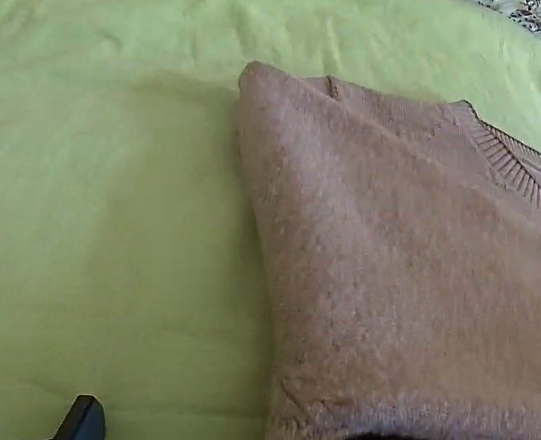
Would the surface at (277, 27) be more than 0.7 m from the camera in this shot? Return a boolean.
False

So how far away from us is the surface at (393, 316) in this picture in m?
The surface at (393, 316) sits about 0.12 m away.

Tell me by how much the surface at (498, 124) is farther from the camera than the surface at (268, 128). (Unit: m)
About 0.13 m further away.

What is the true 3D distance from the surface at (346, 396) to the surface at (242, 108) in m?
Looks like 0.15 m.

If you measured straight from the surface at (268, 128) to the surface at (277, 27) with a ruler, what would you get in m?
I'd say 0.16 m.

